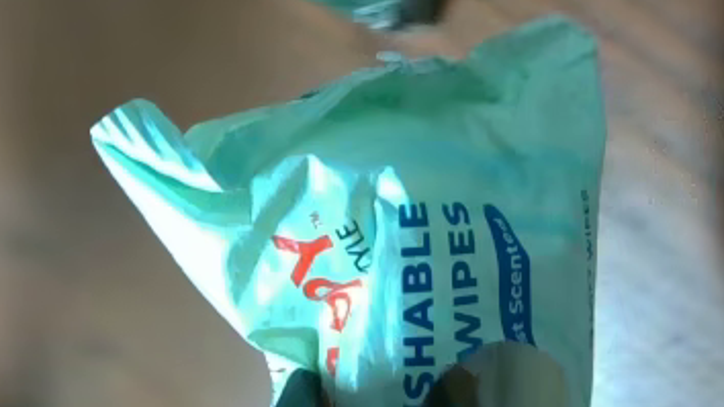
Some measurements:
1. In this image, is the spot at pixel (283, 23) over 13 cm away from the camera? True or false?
True.
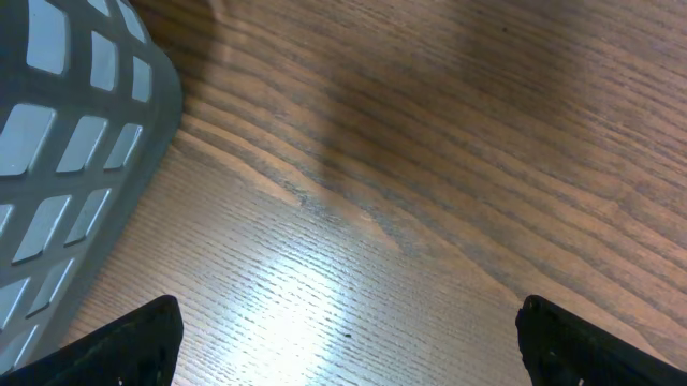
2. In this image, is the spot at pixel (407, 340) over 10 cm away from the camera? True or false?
True.
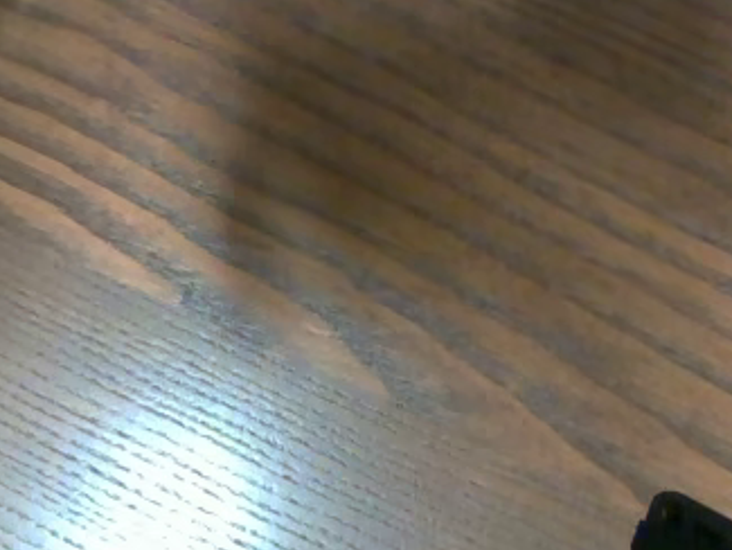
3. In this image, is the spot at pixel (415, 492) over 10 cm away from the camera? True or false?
True.
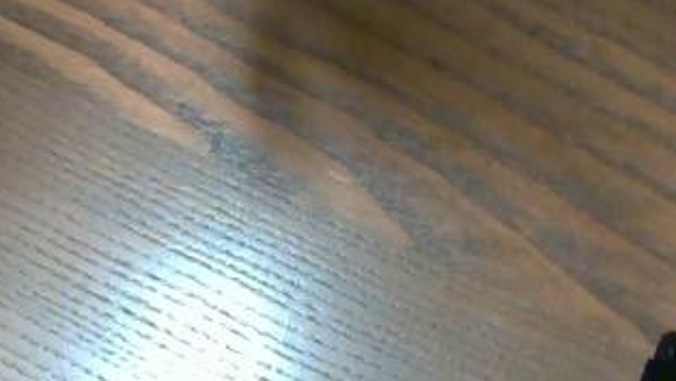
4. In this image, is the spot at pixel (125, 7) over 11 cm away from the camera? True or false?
True.
